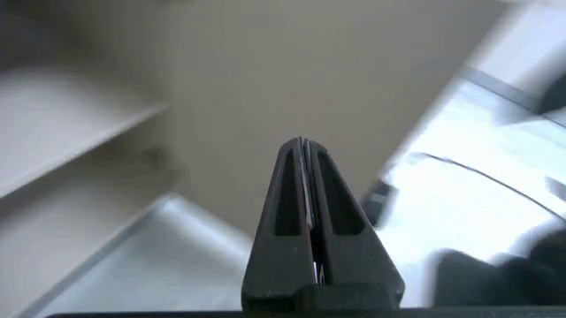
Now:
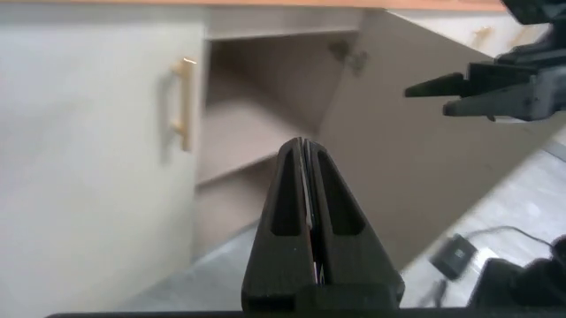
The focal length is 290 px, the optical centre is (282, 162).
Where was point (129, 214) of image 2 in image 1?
out of view
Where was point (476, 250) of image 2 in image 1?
[397, 190]
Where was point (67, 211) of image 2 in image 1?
out of view
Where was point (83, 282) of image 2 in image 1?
out of view
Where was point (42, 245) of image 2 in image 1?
out of view
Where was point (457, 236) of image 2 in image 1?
[377, 180]
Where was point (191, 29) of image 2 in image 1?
out of view
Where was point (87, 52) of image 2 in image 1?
out of view
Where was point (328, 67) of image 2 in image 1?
out of view
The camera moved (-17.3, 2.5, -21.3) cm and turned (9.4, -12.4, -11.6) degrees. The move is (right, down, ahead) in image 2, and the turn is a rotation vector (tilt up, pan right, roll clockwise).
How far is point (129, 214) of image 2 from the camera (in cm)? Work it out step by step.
Same point in image 1: out of view, so can't triangulate
Depth by eye ≈ 45.1 cm
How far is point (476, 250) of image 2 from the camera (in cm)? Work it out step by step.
Same point in image 1: (397, 190)
Lens distortion: small
Without the rotation = (397, 190) rotated by (-9.4, 12.4, 11.6) degrees = (469, 279)
Shift in y = 279 - 250 = 29 px
Pixels from centre = 279 - 162 = 117 px
Depth = (focal length · move down - pixels from centre · move ahead) / shift = (290 · 2.5 - 117 · (-21.3)) / 29 = (725 - (-2492.1)) / 29 = 3217.1 / 29 = 110.9 cm
